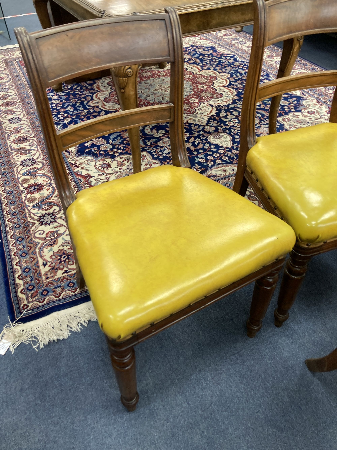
I'm curious how long the yellow leather seat cushion at (166,244) is. Round it. Tell me briefly. 47 cm, roughly.
Can you measure the wooden chair frame at (55,142) to the yellow leather seat cushion at (166,244)? Round it. Tell me briefly. Around 36 cm.
Find the distance between the wooden chair frame at (55,142) and the camera. Round it. Tell me briefly. Close to 106 cm.
